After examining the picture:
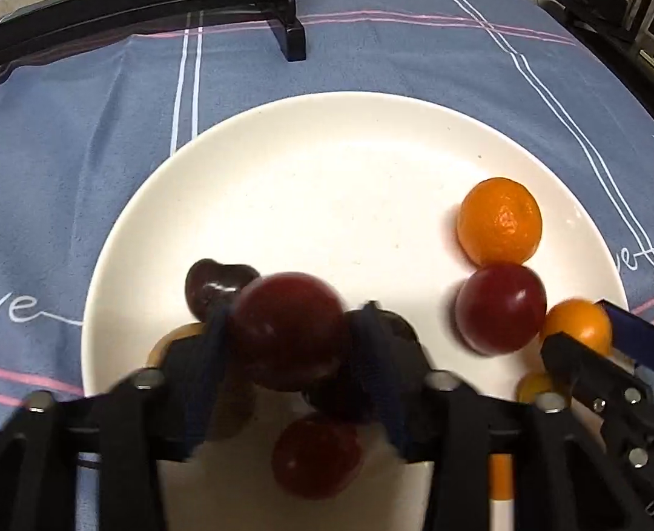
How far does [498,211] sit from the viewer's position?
157 mm

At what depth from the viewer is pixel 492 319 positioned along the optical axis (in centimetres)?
14.0

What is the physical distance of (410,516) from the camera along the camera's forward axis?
0.417ft

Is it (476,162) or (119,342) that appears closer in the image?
(119,342)

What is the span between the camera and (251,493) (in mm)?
125

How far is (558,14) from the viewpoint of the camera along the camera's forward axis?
87.0cm

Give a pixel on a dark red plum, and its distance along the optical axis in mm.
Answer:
(287, 327), 105 mm

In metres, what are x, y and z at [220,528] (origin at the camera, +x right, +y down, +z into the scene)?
(-0.035, 0.098, 0.107)

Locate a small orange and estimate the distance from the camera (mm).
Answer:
(578,327), 131 mm

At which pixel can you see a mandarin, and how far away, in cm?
(499, 221), 15.7 cm

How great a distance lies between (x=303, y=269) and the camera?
173 mm

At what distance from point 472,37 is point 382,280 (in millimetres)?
290

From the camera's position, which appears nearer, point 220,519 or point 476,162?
point 220,519

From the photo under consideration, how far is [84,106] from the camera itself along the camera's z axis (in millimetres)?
213

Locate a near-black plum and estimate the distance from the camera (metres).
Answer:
[211, 284], 0.140 metres

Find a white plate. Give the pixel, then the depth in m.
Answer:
[353,169], 0.198 m

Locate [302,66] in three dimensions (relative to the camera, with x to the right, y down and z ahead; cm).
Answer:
(-1.8, -16.0, 26.9)

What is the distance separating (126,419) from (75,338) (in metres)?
0.114

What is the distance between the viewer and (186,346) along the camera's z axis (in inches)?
3.71

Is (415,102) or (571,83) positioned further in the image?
(571,83)

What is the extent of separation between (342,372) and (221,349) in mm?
44

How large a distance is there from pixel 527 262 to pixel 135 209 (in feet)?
0.665
